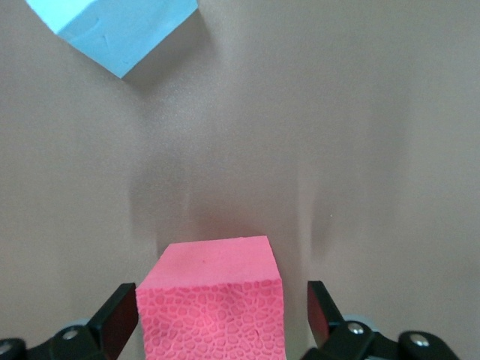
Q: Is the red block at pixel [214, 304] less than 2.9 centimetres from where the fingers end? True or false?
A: false
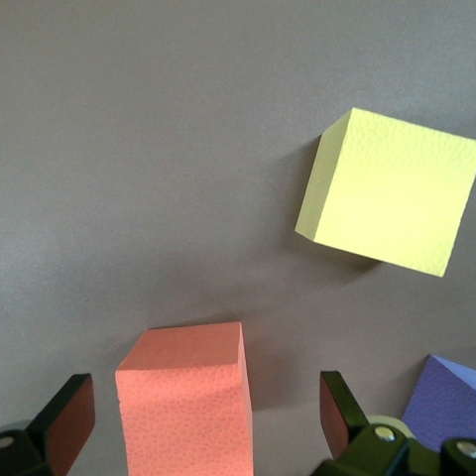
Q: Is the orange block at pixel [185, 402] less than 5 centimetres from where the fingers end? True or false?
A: true
